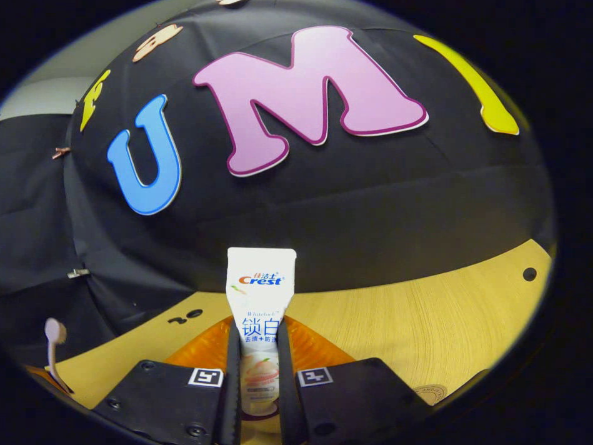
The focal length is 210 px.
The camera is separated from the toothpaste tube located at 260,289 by 12 cm.
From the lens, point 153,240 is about 48 cm away.
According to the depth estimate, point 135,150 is 39 cm from the camera.
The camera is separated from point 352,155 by 30 cm.
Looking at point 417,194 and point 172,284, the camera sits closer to point 417,194.
